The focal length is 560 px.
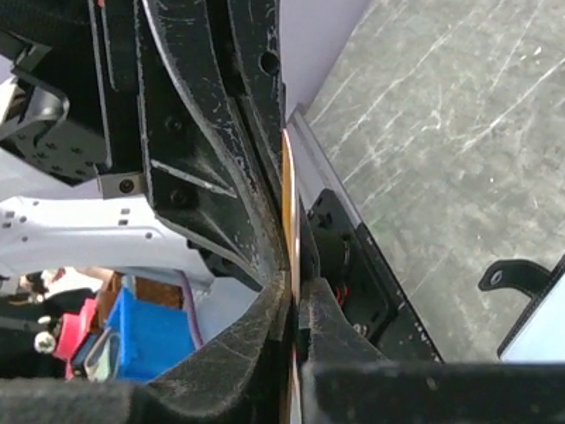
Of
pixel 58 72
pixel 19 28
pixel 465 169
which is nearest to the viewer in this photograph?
pixel 19 28

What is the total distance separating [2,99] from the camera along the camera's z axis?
1.167 feet

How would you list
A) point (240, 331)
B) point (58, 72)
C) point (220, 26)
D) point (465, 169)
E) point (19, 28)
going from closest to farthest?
point (240, 331) < point (220, 26) < point (19, 28) < point (58, 72) < point (465, 169)

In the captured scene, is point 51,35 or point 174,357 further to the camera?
point 174,357

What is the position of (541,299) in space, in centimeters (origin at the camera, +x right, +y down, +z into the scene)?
(15.0, 5.0, 30.8)

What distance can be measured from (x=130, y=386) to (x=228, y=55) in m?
0.17

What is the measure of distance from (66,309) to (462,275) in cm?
128.7

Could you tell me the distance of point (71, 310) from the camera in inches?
58.07

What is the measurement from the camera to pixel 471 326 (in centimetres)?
38.2

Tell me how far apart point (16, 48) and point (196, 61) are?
5.48 inches

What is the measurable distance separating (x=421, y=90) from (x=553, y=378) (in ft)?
1.69

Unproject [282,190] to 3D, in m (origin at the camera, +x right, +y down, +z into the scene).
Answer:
(0.000, -0.007, 0.179)

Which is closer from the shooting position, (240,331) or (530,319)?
(240,331)

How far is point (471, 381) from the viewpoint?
0.107ft

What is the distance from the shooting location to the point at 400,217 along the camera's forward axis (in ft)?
1.61

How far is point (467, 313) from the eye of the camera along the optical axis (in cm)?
38.8

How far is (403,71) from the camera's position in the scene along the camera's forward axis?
0.56 m

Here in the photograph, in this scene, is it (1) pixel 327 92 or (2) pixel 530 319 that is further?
(1) pixel 327 92

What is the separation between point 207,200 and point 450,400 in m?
0.19

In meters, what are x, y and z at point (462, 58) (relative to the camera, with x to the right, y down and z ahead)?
(0.160, -0.136, 0.480)

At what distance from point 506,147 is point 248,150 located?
28.3cm

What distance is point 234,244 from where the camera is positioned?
7.78 inches

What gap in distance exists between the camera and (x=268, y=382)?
3.02 inches
